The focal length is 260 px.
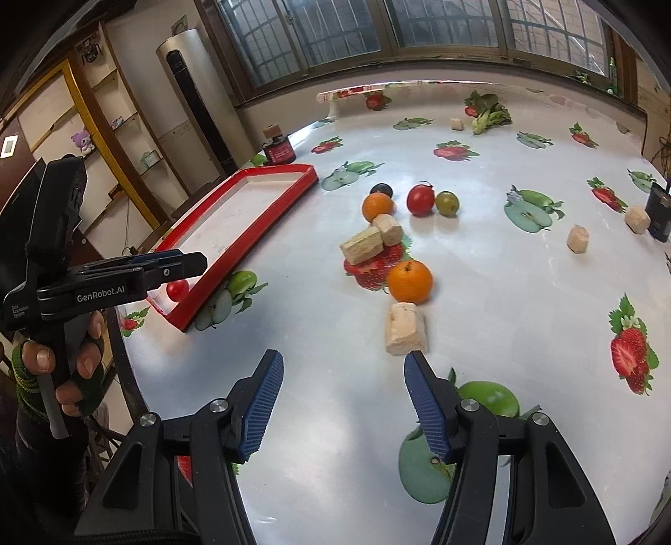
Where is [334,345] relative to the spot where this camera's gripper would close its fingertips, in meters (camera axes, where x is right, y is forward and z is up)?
(-0.007, 0.070, -0.008)

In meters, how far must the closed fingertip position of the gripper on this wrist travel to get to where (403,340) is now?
0.049

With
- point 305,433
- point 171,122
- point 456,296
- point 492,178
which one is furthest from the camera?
point 171,122

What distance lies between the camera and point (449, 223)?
24.7 centimetres

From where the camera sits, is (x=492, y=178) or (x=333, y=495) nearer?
(x=333, y=495)

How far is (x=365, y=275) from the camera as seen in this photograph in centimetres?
23.5

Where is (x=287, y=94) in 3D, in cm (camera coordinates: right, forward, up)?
(-38.7, 142.7, 138.4)

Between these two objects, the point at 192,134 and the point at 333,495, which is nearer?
the point at 333,495

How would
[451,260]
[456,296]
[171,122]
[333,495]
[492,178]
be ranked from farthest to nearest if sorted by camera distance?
1. [171,122]
2. [492,178]
3. [451,260]
4. [456,296]
5. [333,495]

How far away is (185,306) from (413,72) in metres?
1.443

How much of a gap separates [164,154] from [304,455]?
222.9 centimetres

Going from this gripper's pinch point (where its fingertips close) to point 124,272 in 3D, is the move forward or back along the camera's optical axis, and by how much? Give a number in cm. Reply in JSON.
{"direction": "back", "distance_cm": 2.3}

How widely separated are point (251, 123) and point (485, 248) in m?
2.292

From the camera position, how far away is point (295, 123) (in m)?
1.625

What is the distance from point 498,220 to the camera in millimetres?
231

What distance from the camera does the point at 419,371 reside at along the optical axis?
0.098m

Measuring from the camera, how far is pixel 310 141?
0.539 m

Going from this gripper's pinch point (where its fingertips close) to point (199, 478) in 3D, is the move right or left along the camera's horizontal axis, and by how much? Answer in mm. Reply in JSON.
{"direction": "left", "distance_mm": 36}

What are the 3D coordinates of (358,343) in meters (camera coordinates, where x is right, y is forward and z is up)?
(0.012, 0.195, -0.042)

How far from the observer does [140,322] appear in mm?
293

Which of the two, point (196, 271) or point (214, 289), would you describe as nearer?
point (196, 271)

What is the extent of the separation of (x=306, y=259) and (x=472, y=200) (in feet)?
0.664

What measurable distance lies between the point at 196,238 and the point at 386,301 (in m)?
0.352

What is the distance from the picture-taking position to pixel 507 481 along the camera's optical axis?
0.330 ft

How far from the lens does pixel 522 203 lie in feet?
0.777

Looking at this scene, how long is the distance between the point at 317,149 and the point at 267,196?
19.0cm

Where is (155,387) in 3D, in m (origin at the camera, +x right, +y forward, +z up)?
(-0.208, 0.217, -0.111)
